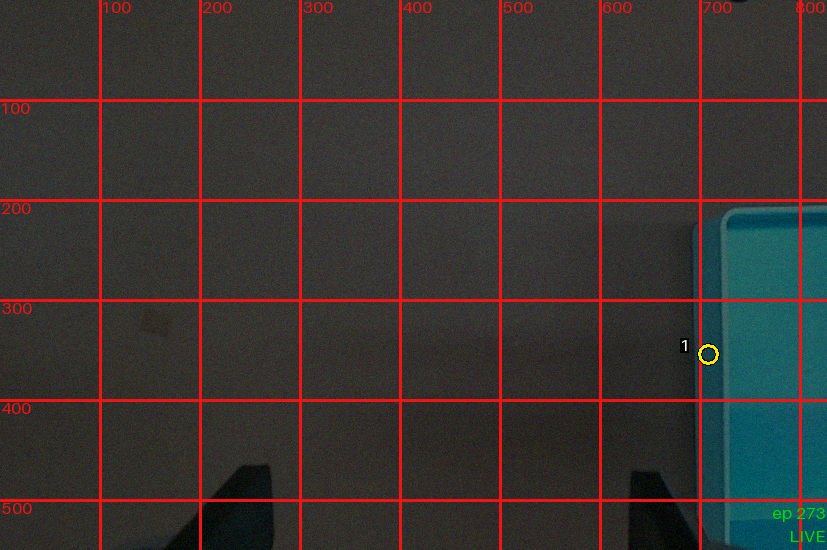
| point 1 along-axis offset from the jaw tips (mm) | 375 |
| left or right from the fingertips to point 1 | right |
